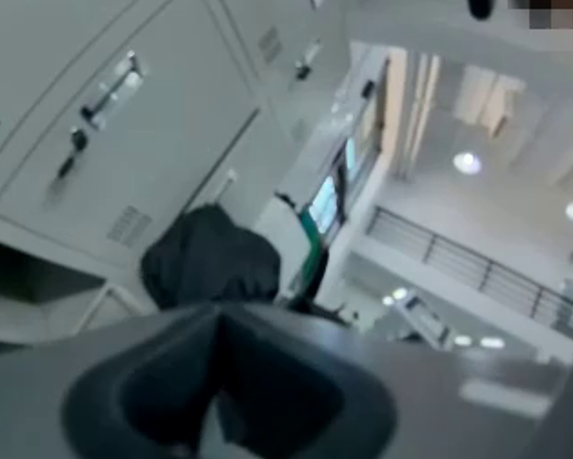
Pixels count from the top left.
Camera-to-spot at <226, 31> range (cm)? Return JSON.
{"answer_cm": 36}
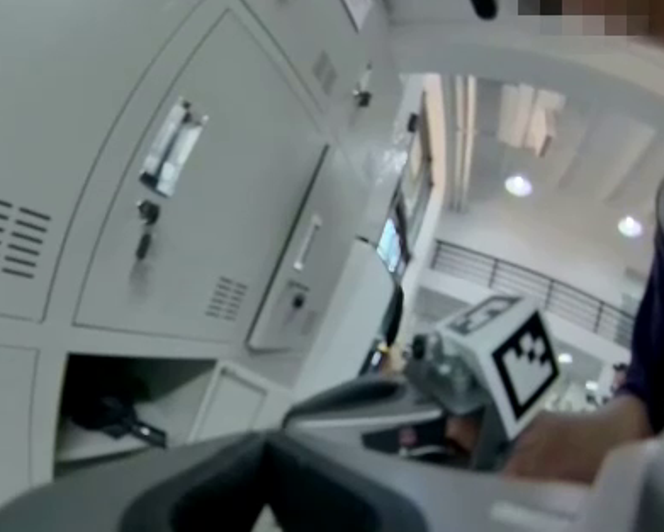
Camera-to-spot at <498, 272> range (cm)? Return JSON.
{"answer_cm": 564}
